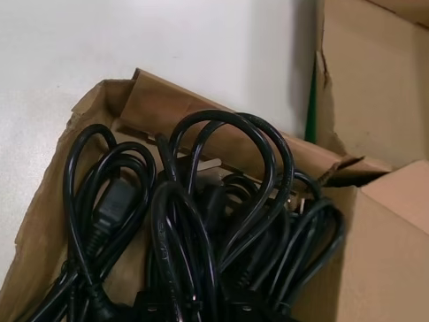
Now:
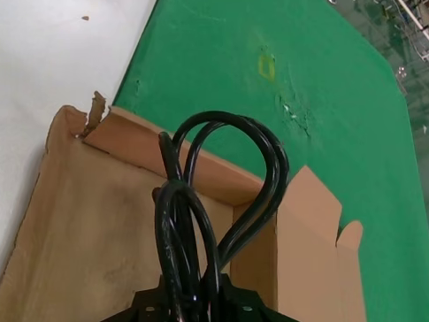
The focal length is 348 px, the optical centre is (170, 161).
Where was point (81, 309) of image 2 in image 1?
[344, 82]
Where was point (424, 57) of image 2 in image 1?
out of view
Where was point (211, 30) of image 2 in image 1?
out of view
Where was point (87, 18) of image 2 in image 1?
out of view
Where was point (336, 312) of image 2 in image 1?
out of view
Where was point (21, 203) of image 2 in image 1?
[293, 21]
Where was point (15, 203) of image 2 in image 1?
[290, 21]
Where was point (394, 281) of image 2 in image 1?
out of view
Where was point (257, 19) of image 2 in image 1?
out of view
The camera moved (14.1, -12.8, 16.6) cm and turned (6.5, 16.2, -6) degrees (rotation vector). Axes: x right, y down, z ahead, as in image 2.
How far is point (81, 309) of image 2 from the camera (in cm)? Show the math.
Same point in image 1: (344, 82)
Lens distortion: small
With the camera's turn undone = (344, 82) rotated by (-6.5, -16.2, 6) degrees = (236, 140)
Disparity in y = 140 - 309 = -169 px
Pixels from centre = 140 - 161 = -21 px
Depth = (focal length * move down - pixels from centre * move ahead) / disparity = (348 * (-12.8) - (-21) * 16.6) / (-169) = (-4454.4 - (-348.6)) / (-169) = -4105.8 / (-169) = 24.3 cm
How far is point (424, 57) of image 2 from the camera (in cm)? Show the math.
Same point in image 1: out of view, so can't triangulate
Depth by eye ~ 387.7 cm
